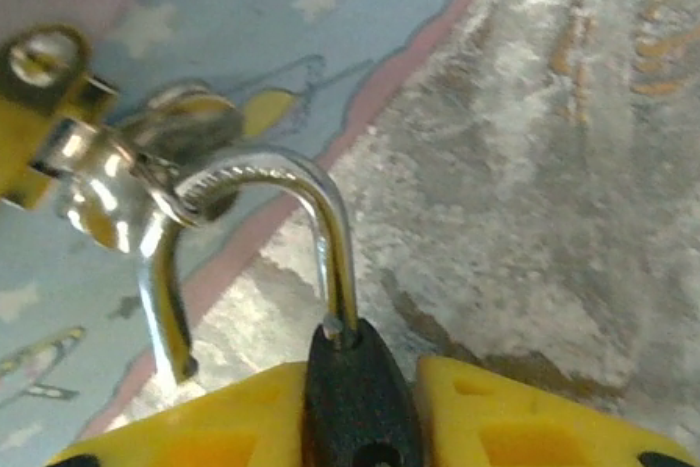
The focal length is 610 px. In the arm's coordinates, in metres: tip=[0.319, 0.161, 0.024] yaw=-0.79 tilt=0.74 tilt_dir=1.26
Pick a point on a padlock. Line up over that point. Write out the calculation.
Padlock: pixel (360, 453)
Spot straight below the gripper: (369, 390)
Error right in the picture ~ 0.007 m
Error up in the picture ~ -0.003 m
Picture right, in the arm's axes = (cos(yaw), sin(yaw)) = (cos(-0.79), sin(-0.79)) = (0.704, -0.710)
Picture up, in the arm's axes = (-sin(yaw), cos(yaw)) = (0.710, 0.704)
Move = error right * picture right + error up * picture up = 0.007 * (0.704, -0.710) + (-0.003) * (0.710, 0.704) = (0.003, -0.007) m
New position = tip + move = (0.319, 0.161) + (0.003, -0.007) = (0.322, 0.154) m
Distance to move = sqrt(0.003**2 + (-0.007)**2) = 0.008 m
Lined up before moving (within 0.02 m)? 0.008 < 0.02, so yes
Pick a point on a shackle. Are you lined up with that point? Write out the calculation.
Shackle: pixel (307, 181)
Spot straight below the gripper: (369, 390)
Error right in the picture ~ 0.002 m
Error up in the picture ~ 0.029 m
Picture right, in the arm's axes = (cos(yaw), sin(yaw)) = (cos(-0.79), sin(-0.79)) = (0.704, -0.710)
Picture up, in the arm's axes = (-sin(yaw), cos(yaw)) = (0.710, 0.704)
Move = error right * picture right + error up * picture up = 0.002 * (0.704, -0.710) + 0.029 * (0.710, 0.704) = (0.022, 0.019) m
New position = tip + move = (0.319, 0.161) + (0.022, 0.019) = (0.341, 0.180) m
Distance to move = sqrt(0.022**2 + 0.019**2) = 0.029 m
Lined up (within 0.02 m)? 0.029 >= 0.02, so no
